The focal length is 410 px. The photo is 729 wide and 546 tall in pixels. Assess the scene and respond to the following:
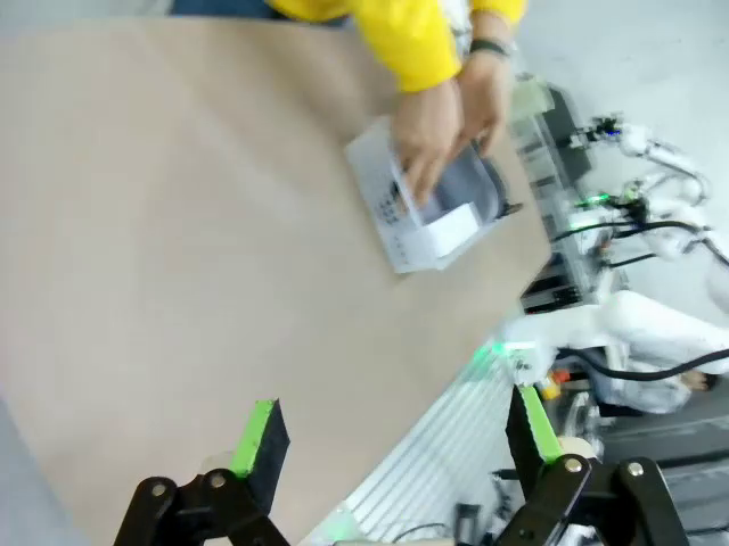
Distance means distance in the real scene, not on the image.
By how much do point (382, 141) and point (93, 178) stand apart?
33.7 cm

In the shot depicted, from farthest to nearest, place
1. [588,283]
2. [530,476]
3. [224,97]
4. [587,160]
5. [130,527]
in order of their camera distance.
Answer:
[587,160], [588,283], [224,97], [530,476], [130,527]

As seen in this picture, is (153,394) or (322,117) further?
(322,117)

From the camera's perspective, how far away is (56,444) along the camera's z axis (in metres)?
0.238

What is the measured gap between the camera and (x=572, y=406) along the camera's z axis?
1148 millimetres

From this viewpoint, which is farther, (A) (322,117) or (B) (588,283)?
(B) (588,283)

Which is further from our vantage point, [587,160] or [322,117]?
[587,160]

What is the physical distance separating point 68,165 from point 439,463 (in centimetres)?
80.0

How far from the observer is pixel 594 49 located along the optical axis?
7.936ft

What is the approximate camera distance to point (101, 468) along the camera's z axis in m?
0.260

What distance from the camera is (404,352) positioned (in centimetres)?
55.7

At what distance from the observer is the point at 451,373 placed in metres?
0.627

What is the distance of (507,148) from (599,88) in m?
2.320

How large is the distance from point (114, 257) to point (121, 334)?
67mm

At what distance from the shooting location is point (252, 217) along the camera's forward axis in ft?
1.394

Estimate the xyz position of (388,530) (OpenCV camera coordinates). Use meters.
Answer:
(0.043, 0.444, 0.637)

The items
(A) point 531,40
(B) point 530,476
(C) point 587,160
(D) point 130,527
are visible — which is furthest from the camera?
(A) point 531,40

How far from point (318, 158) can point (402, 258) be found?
0.175 m

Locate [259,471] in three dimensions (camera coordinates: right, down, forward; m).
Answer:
(-0.029, 0.053, 0.104)

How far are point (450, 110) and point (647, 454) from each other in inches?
137.18

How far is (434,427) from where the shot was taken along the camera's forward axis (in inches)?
31.39

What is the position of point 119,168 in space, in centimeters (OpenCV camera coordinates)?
(-22.5, -10.1, 32.5)

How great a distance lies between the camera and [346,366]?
18.72 inches
